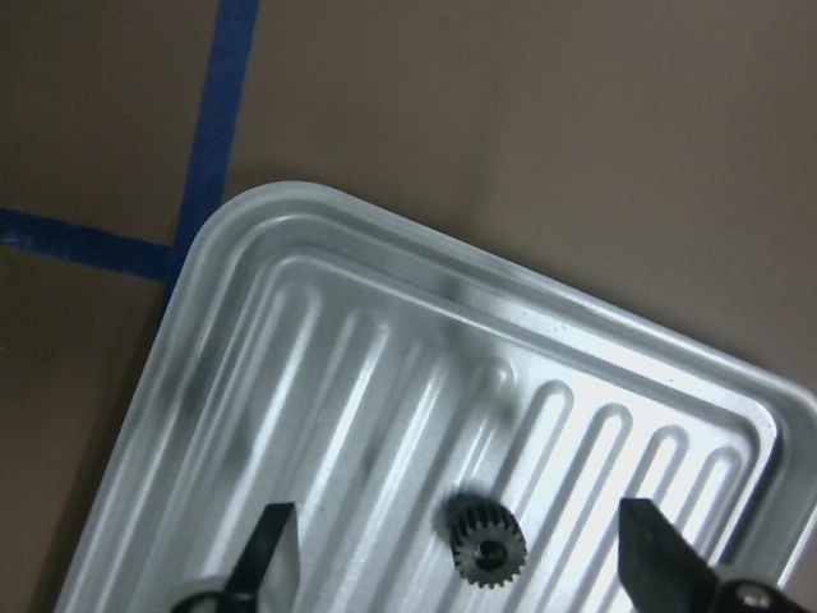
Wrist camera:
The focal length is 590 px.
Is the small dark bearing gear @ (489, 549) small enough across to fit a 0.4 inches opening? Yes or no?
no
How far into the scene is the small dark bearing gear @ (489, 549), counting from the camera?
~6.9 inches
